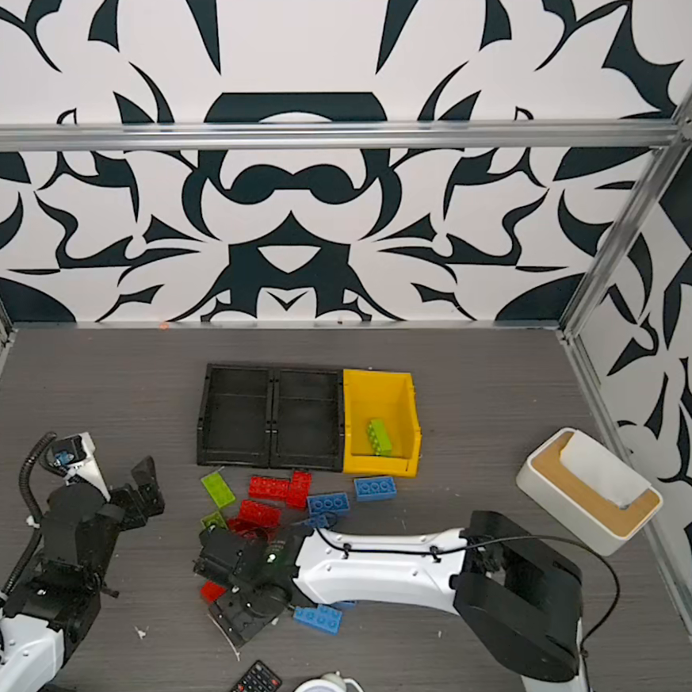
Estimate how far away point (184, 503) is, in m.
0.979
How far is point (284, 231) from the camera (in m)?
1.115
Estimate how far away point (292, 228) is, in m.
1.115
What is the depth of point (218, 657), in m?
0.834
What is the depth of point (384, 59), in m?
0.885
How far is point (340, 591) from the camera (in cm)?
59.9
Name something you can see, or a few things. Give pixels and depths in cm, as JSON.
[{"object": "red lego brick", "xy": [267, 487], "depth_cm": 98.5}, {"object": "green flat lego plate", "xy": [214, 483], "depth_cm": 99.6}]
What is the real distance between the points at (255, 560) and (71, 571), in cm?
20.1
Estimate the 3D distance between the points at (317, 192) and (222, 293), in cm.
28.6
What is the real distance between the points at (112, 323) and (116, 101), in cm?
47.7
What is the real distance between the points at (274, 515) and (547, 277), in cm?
74.0
